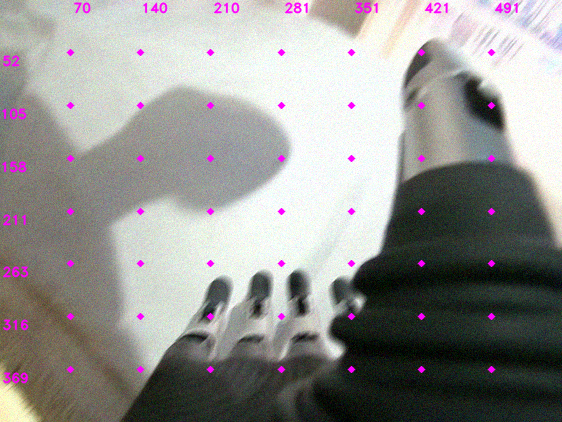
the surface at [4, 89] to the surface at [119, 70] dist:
106 mm
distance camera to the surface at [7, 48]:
270 mm
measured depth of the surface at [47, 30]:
286 mm
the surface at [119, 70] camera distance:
269 mm
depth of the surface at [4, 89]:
251 mm
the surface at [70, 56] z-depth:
270 mm
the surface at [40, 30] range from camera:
285 mm
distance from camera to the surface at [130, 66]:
275 mm
